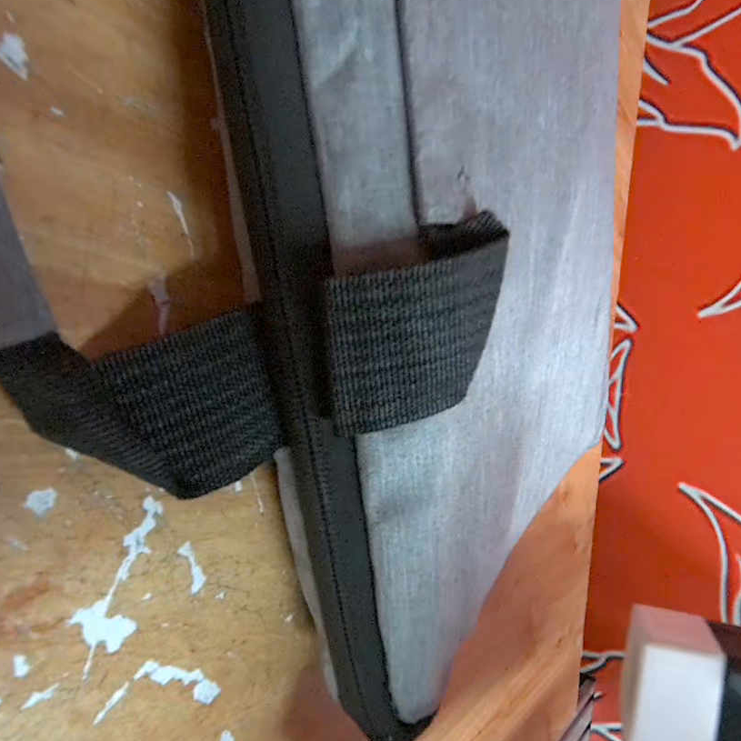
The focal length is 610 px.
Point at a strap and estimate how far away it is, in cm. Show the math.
Location: (409, 320)
Edges: (404, 268), (442, 410)
Size in the image = sqrt((442 - 404)**2 + (410 - 268)**2) = 147 px
True size ~ 3.9 cm
Distance from the camera = focal length * true size / size in the image = 610 * 3.9 / 147 = 16.2 cm
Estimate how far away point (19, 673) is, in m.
0.133
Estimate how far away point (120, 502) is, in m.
0.150
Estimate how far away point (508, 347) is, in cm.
22.8
